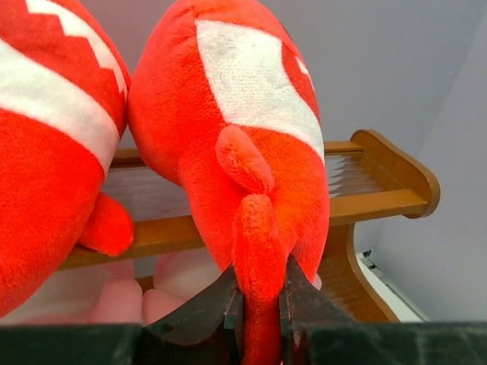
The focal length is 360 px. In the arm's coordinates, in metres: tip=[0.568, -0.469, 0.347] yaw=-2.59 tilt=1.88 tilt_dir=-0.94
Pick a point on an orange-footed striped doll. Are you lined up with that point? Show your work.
Orange-footed striped doll: at (225, 114)
Going straight down, the gripper lands at: (267, 259)
Offset right in the image ≈ -0.028 m
Offset up in the image ≈ 0.037 m
Image right, in the arm's axes = (cos(yaw), sin(yaw)) = (cos(-2.59), sin(-2.59)) = (-0.852, -0.524)
Image up, in the arm's axes = (-sin(yaw), cos(yaw)) = (0.524, -0.852)
Move = offset right × image right + offset up × image up = -0.028 × (-0.852, -0.524) + 0.037 × (0.524, -0.852) = (0.043, -0.017) m
Goal = tip + move = (0.568, -0.469) + (0.043, -0.017) = (0.611, -0.486) m
Distance to move = √(0.043² + (-0.017)²) = 0.046 m
Lined up (within 0.02 m)? 0.046 ≥ 0.02, so no
